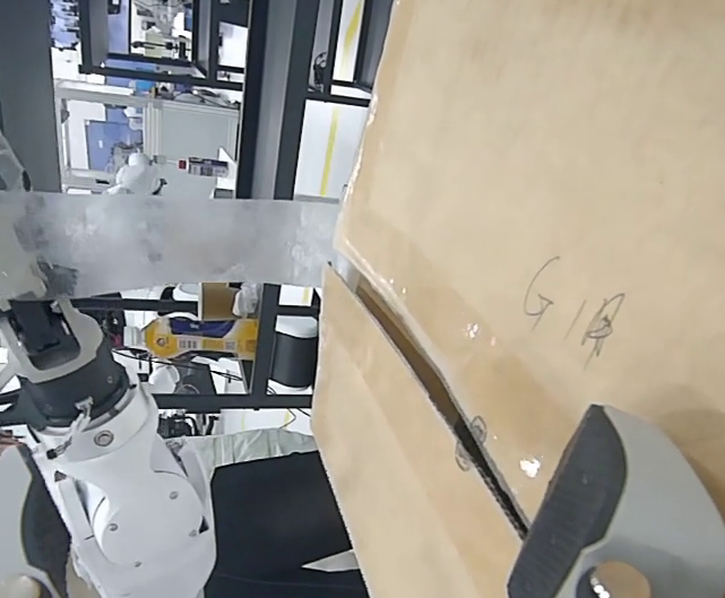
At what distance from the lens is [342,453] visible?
0.270 meters

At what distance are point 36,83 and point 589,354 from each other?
0.822 meters

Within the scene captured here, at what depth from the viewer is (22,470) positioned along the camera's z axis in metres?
0.093

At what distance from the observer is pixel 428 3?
21.9 centimetres

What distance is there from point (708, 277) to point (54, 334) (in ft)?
0.932

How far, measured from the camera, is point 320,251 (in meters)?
0.304

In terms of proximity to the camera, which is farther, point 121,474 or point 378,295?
point 121,474

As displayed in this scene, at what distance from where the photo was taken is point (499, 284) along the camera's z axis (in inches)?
5.92

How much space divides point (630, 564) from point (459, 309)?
0.324ft

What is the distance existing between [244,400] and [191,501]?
44.9 cm

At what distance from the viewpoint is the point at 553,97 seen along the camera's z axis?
0.143 metres

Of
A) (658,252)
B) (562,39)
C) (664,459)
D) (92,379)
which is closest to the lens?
(664,459)

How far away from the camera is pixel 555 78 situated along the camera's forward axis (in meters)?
0.144

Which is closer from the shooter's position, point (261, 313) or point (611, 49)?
point (611, 49)

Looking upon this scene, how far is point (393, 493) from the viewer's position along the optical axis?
7.98 inches

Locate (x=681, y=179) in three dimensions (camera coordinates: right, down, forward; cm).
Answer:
(6.1, -2.2, 10.9)

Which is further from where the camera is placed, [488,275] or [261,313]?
[261,313]

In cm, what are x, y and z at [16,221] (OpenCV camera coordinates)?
(-15.1, -3.4, 23.7)

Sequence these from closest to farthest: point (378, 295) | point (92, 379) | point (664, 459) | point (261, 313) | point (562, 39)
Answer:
point (664, 459) → point (562, 39) → point (378, 295) → point (92, 379) → point (261, 313)

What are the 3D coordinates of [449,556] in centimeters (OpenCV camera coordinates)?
(2.8, 8.1, 16.2)

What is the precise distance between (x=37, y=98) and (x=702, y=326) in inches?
33.13

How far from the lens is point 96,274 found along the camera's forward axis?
278mm

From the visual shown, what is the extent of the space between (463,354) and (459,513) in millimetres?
48
